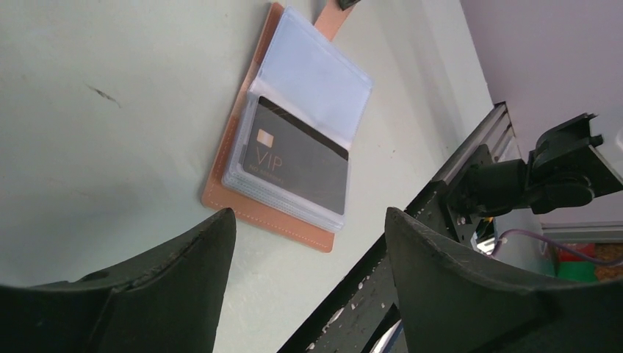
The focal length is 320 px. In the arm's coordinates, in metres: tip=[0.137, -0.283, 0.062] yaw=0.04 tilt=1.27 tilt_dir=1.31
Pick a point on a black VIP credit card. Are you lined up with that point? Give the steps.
Black VIP credit card: pixel (294, 158)
Spot straight below the gripper: (248, 224)
Offset right in the image ≈ 0.025 m
Offset up in the image ≈ 0.044 m
Image right, in the arm's axes = (cos(yaw), sin(yaw)) = (cos(0.04), sin(0.04)) = (0.999, 0.040)
Image up, in the arm's axes = (-sin(yaw), cos(yaw)) = (-0.040, 0.999)
Move = offset right · image right + offset up · image up = 0.025 · (0.999, 0.040) + 0.044 · (-0.040, 0.999) = (0.023, 0.045) m
New position = tip + move = (0.137, -0.283) + (0.023, 0.045) = (0.160, -0.238) m
Distance to move = √(0.023² + 0.045²) = 0.051 m
Lined up (within 0.02 m)? 0.051 ≥ 0.02, so no
